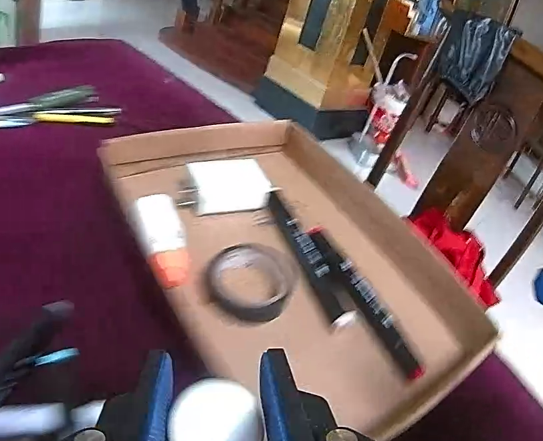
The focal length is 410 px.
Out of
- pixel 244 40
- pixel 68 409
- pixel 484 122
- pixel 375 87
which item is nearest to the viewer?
pixel 68 409

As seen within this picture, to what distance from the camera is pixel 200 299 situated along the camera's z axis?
0.273m

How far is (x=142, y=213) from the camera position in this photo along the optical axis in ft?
0.942

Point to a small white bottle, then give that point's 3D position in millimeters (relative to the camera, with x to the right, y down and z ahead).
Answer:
(213, 437), at (-13, 51, 87)

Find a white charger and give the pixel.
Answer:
[229, 186]

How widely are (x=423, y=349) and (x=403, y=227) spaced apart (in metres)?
0.105

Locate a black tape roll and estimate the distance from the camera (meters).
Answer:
(250, 283), 0.294 meters

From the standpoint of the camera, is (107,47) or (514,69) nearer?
(107,47)

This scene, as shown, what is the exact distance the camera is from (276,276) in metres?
0.291

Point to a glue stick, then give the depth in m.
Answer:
(162, 240), 0.277 m

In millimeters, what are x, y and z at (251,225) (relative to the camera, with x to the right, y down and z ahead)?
(-17, 4, 342)

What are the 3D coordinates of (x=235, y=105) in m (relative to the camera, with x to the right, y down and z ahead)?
(-0.202, -0.680, 2.361)

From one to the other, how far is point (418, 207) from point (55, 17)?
144.35 inches

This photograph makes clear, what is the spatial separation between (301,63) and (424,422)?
7.013 feet

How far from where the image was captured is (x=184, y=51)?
110.99 inches

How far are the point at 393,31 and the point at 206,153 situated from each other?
216.4 centimetres

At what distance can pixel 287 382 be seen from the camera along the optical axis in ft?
0.323

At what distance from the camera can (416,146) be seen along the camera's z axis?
2.720 metres

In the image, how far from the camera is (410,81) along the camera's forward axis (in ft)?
7.894

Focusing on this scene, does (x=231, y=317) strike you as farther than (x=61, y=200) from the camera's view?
No

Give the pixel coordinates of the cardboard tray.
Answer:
(449,283)

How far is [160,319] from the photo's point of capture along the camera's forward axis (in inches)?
10.04
